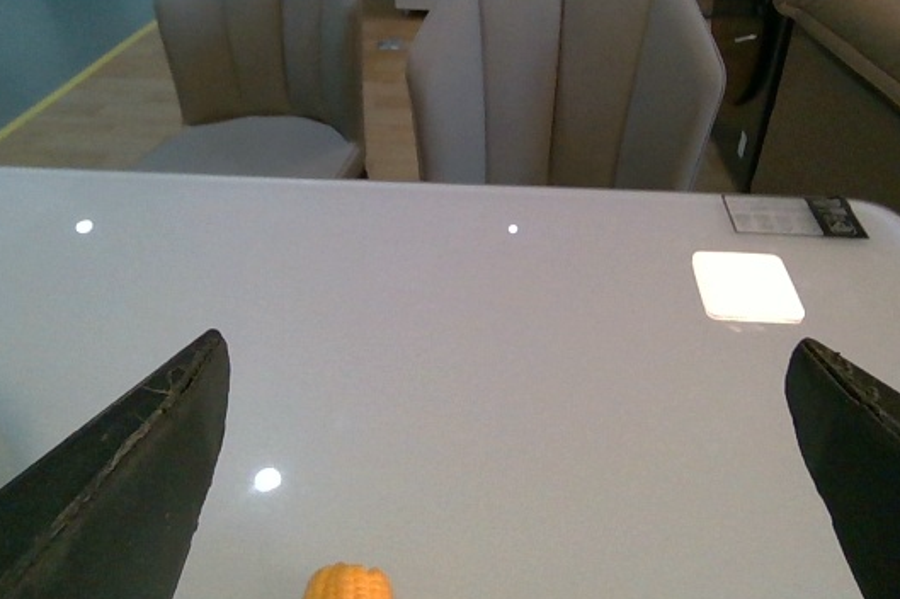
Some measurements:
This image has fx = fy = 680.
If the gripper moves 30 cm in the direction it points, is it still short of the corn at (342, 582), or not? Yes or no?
no
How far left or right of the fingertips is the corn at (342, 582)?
left by 6.7 cm
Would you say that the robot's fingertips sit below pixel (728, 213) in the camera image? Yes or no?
yes
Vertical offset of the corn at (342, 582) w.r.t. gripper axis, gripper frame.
down by 28.5 cm
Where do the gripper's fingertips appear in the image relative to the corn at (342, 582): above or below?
above
